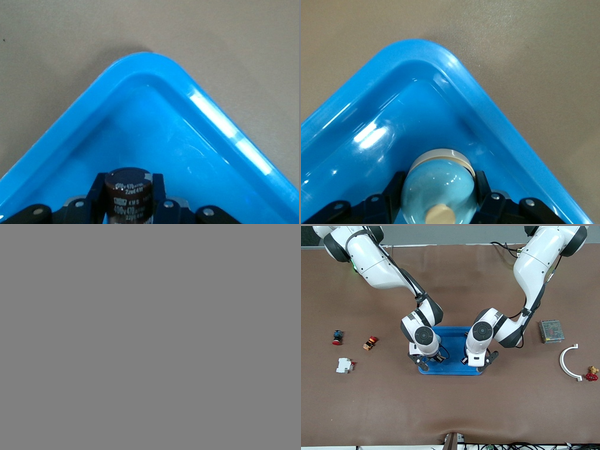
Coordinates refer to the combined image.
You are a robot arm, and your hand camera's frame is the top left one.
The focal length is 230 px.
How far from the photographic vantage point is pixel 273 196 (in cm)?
18.6

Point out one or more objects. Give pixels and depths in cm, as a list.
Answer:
- dark brown electrolytic capacitor (129,209): 12.7 cm

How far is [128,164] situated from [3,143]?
0.351ft

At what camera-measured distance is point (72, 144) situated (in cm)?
17.9

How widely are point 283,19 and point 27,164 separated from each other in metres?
0.228

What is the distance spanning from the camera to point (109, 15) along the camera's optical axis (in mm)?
176

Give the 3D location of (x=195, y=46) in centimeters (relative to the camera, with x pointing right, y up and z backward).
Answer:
(3.7, 5.3, -18.4)

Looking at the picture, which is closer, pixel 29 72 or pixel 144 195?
pixel 144 195

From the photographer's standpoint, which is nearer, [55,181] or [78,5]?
[78,5]

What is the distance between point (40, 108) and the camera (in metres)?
0.186

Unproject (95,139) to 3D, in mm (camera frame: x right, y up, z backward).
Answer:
(-45, -23, -191)

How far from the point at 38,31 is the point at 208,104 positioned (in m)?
0.141

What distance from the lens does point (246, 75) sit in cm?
19.1

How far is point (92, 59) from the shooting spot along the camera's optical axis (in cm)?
18.1

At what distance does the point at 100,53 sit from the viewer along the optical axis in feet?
0.593

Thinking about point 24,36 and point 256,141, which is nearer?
point 24,36

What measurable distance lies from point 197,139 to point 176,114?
2.9 centimetres

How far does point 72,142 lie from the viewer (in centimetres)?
17.5
